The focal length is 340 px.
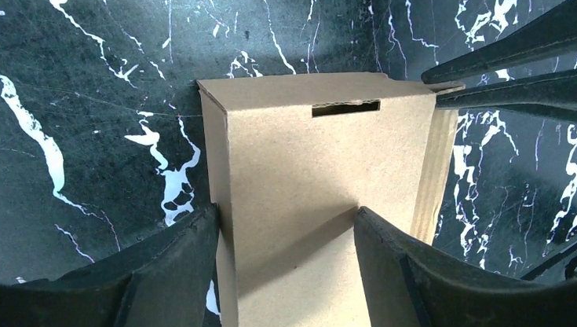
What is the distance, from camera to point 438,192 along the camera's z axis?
168 millimetres

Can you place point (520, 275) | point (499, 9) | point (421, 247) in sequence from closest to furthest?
point (421, 247) < point (499, 9) < point (520, 275)

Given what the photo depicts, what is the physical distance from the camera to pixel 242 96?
124mm

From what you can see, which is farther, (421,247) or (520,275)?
(520,275)

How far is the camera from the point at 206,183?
169 millimetres

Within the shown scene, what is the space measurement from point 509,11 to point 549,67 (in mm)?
70

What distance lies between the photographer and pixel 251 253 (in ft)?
0.430

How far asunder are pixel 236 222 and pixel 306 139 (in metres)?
0.039

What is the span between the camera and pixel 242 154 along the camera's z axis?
11.4 centimetres

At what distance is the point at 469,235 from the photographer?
28.8 cm

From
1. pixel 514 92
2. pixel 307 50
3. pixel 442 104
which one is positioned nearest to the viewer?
pixel 514 92

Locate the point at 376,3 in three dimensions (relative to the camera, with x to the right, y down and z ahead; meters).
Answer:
(0.045, -0.081, 0.173)

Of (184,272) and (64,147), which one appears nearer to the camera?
(184,272)

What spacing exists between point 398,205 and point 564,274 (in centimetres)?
40.4

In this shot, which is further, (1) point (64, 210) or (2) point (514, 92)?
(1) point (64, 210)

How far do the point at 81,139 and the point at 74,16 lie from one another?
0.047 m

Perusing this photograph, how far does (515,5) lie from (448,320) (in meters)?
0.229

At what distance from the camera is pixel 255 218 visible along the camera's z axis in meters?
0.126

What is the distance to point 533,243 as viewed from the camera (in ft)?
1.125

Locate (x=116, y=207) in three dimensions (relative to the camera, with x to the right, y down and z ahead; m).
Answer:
(-0.079, 0.020, 0.155)

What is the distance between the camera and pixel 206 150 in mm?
156

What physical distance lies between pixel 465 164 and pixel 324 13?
0.528 feet

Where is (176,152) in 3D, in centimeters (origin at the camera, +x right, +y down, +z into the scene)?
(-5.2, -0.5, 15.8)
